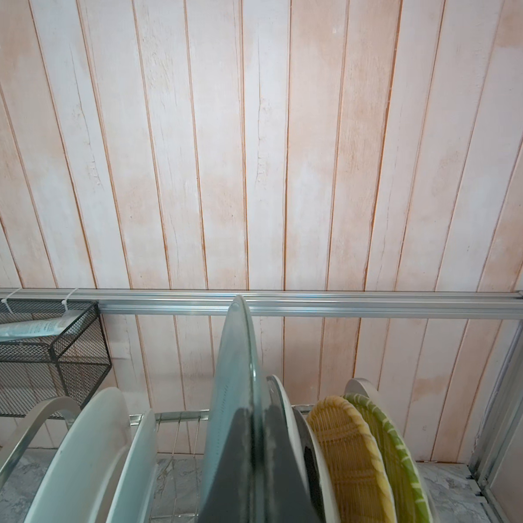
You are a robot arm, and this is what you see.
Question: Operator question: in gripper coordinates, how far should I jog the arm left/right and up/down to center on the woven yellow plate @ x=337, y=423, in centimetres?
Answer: It's 6.8 centimetres to the right and 14.6 centimetres down.

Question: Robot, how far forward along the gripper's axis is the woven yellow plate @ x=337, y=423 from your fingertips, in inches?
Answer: Around 4.1 inches forward.

